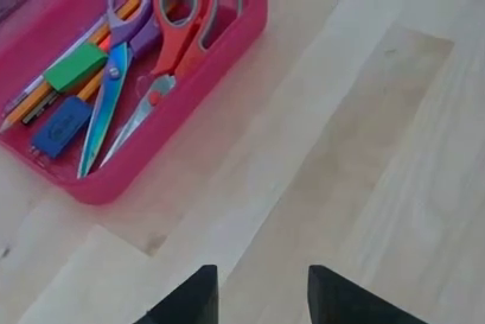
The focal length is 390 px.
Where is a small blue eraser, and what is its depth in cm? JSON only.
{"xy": [69, 118], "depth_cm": 27.5}
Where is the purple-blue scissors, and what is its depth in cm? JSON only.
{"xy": [135, 33], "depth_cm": 29.6}
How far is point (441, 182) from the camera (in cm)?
23.6
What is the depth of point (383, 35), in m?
0.29
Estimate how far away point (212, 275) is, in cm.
10.1
